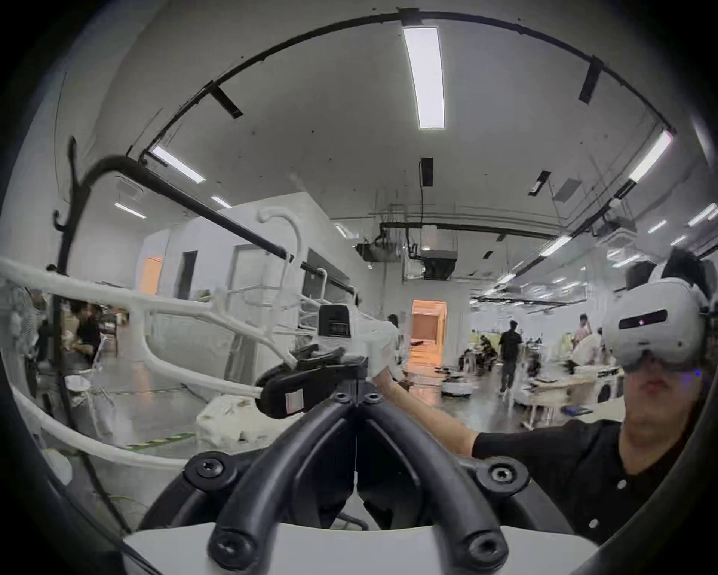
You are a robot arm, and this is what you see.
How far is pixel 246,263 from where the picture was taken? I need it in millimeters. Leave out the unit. 2961
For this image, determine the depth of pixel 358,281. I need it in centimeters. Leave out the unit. 541.3
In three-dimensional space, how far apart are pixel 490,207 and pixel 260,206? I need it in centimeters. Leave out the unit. 588.0
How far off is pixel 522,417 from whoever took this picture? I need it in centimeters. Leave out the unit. 220.5
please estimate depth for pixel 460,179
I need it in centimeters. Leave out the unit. 452.0
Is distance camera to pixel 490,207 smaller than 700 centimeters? yes
